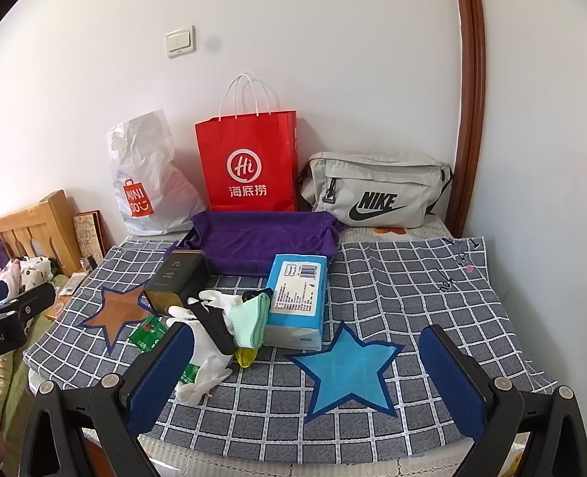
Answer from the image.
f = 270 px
Question: Taking 10 centimeters as the threshold, is the spot at (422, 418) beyond it from the camera?
1) No 2) Yes
Answer: 2

Question: Estimate how far the spot at (134, 216) lies from the spot at (324, 149) in the physical scene.
1) 21 centimeters 2) 87 centimeters 3) 55 centimeters 4) 34 centimeters
Answer: 3

Question: In this picture, how far from the camera is the spot at (335, 203)?
1) 63 centimeters 2) 34 centimeters 3) 213 centimeters 4) 116 centimeters
Answer: 1

Question: If you measured straight from the spot at (335, 203) to the spot at (480, 315) with a ruler, what would you get?
1) 41 centimeters 2) 20 centimeters 3) 82 centimeters 4) 10 centimeters
Answer: 1

